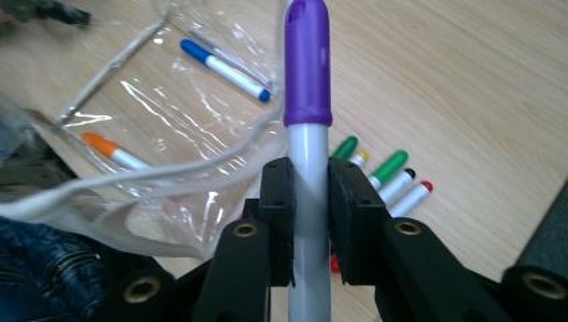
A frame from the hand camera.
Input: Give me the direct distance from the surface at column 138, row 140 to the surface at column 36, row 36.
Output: I get 21.6 centimeters.
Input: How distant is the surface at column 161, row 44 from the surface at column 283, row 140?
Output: Roughly 20.6 centimeters in a straight line.
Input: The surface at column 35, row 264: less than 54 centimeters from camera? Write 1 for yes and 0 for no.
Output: 1
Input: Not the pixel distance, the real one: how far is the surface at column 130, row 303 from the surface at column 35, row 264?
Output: Around 36.6 centimeters.
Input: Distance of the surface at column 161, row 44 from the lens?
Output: About 37.3 centimeters from the camera.
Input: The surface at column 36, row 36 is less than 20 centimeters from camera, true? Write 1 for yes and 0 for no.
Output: 0
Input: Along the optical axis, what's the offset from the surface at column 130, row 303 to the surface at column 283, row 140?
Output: The surface at column 283, row 140 sits 27.7 centimeters further back.
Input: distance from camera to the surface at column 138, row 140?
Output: 33.3 centimeters from the camera.
